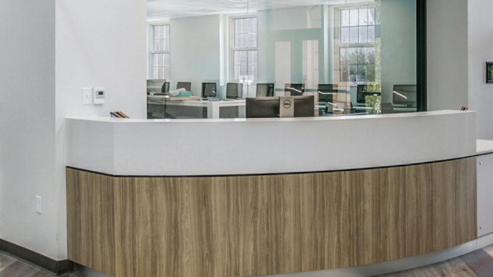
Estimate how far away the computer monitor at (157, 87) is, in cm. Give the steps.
Endpoints: (146, 85), (169, 85)
Actual size ≈ 19.3 cm
Size in the image = 169 - 146 = 23 px
Focal length ≈ 760 px
Distance from the camera = focal length · actual size / size in the image = 760 · 19.3 / 23 = 637.7 cm
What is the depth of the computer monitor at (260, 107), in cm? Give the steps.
Endpoints: (245, 107), (279, 107)
Actual size ≈ 24.1 cm
Size in the image = 279 - 245 = 34 px
Distance from the camera = focal length · actual size / size in the image = 760 · 24.1 / 34 = 538.7 cm
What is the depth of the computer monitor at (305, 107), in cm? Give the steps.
Endpoints: (304, 95), (304, 117)
Actual size ≈ 16.0 cm
Size in the image = 117 - 95 = 22 px
Distance from the camera = focal length · actual size / size in the image = 760 · 16.0 / 22 = 552.7 cm
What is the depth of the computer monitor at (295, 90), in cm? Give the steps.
Endpoints: (284, 89), (304, 89)
Actual size ≈ 21.3 cm
Size in the image = 304 - 284 = 20 px
Distance from the camera = focal length · actual size / size in the image = 760 · 21.3 / 20 = 809.4 cm
